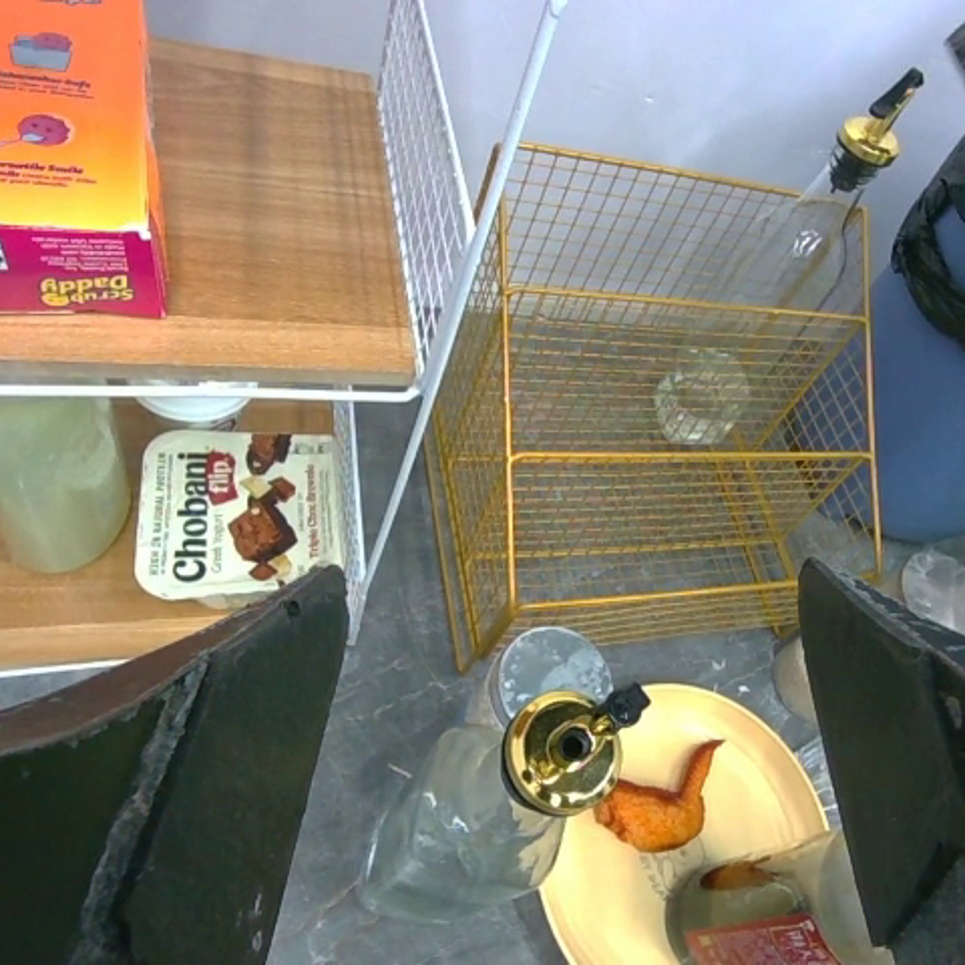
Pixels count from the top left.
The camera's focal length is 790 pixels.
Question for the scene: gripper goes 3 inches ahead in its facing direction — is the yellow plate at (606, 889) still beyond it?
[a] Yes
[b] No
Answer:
[b] No
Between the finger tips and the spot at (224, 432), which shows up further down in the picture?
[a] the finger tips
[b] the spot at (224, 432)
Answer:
[a] the finger tips
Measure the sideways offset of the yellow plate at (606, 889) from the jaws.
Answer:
right 1.7 centimeters
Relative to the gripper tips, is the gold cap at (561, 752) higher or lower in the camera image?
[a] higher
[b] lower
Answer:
[b] lower
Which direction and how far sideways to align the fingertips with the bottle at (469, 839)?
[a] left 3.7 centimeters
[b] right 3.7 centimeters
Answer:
[a] left 3.7 centimeters
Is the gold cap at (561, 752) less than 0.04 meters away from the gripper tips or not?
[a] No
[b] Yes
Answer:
[a] No
